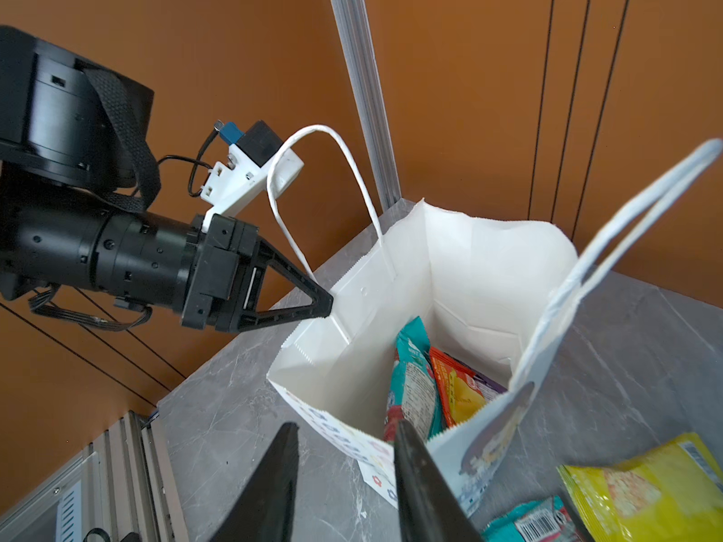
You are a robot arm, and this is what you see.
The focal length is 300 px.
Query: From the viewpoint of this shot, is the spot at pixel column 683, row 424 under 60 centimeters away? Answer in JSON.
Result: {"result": true}
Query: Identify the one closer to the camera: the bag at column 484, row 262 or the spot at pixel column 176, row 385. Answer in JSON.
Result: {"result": "bag at column 484, row 262"}
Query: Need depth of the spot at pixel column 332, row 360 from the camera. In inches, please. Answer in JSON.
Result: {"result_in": 10.9}
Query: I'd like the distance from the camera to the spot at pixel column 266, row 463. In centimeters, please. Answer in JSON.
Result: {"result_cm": 7.5}
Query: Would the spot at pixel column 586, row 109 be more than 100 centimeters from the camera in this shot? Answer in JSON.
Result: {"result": false}
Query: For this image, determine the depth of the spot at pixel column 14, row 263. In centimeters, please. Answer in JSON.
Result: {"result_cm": 16.2}
